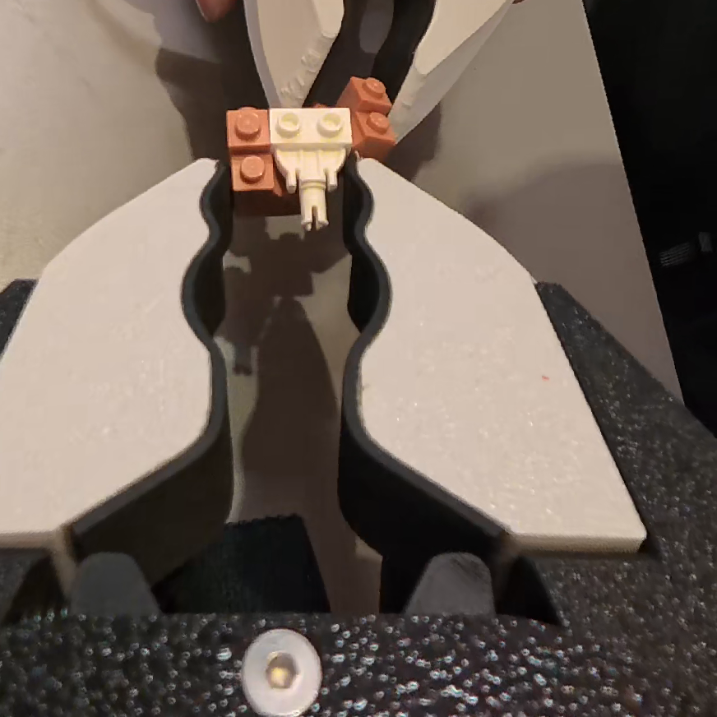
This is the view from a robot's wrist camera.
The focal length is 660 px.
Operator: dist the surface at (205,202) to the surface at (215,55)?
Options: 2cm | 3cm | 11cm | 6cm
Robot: 11cm
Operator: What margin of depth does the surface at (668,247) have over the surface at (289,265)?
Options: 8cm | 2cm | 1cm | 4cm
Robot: 8cm
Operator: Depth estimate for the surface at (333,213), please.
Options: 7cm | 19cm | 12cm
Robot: 19cm
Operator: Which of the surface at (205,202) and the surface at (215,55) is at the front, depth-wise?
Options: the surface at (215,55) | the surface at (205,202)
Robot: the surface at (205,202)
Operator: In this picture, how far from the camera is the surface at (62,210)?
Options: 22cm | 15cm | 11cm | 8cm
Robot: 15cm
